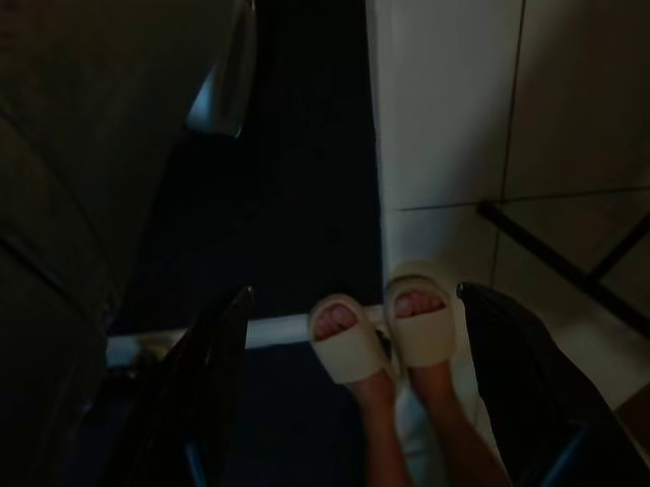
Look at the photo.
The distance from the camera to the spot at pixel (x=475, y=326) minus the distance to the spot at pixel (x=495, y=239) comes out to -543 mm.
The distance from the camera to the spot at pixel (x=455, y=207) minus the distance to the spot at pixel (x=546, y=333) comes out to 539 mm.
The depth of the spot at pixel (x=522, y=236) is 566 mm.
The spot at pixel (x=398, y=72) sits 546 mm from the camera.
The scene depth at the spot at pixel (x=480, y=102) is 572 mm.
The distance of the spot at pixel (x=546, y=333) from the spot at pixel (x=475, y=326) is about 20 mm.
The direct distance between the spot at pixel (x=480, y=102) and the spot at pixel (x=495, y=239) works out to 210 mm.
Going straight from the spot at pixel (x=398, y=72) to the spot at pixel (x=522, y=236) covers 280 mm.
